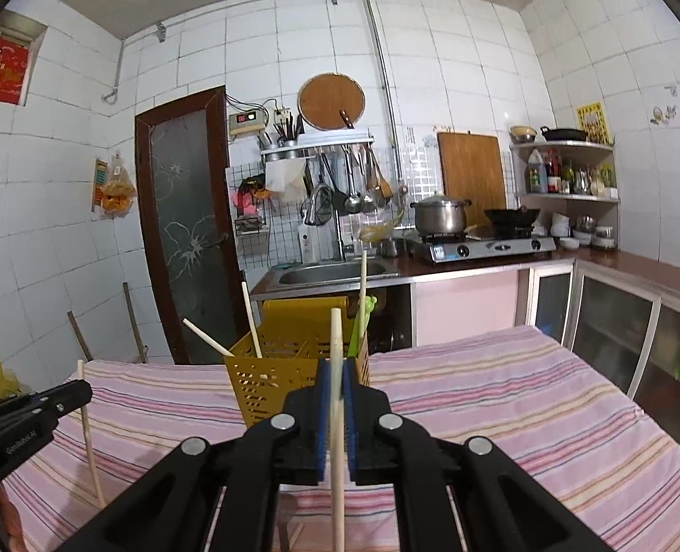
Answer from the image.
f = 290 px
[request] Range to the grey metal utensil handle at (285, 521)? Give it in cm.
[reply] 19.8
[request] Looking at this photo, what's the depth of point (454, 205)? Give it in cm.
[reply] 118.3
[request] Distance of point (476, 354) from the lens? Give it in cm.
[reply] 45.0
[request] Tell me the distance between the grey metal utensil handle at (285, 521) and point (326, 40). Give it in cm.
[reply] 203.4
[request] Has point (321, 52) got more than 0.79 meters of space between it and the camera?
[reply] Yes.
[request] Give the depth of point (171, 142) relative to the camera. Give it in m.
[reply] 1.432
